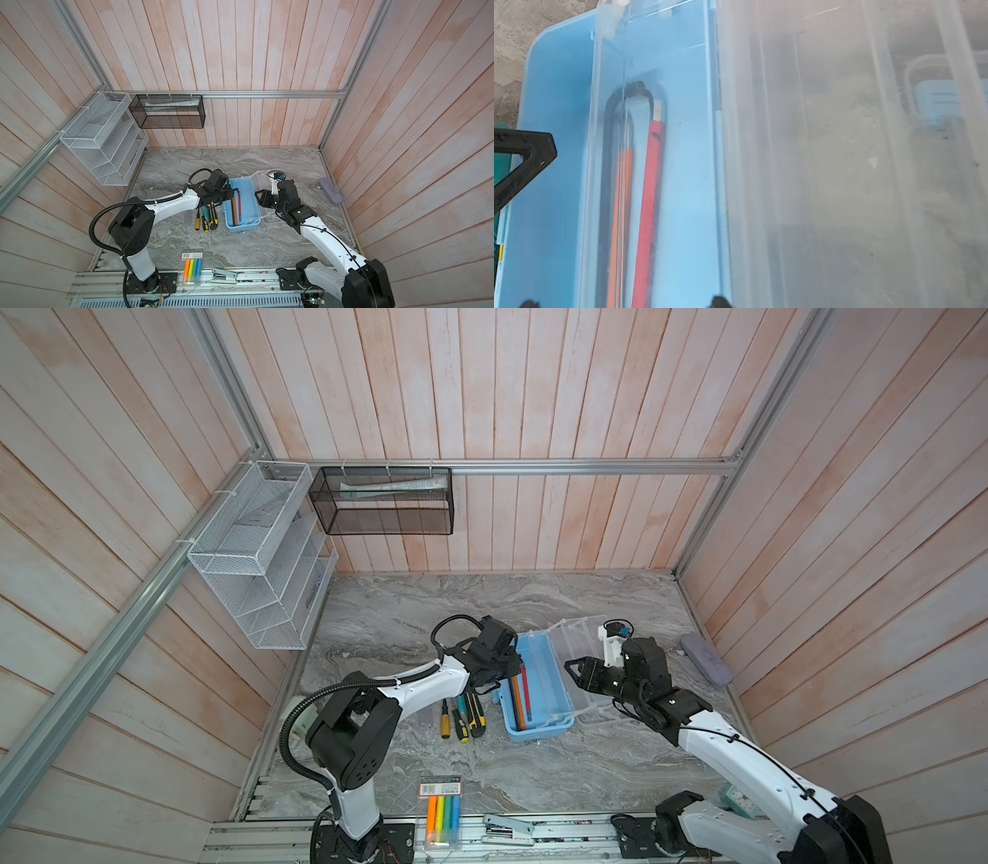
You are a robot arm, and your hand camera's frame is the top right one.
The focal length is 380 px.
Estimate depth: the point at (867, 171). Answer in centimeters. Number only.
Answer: 24.0
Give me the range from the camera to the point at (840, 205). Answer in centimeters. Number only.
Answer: 24.1
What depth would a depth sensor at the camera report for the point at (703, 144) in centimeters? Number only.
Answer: 27.1
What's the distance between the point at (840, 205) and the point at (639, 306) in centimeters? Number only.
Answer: 13.8
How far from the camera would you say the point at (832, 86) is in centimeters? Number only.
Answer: 25.4
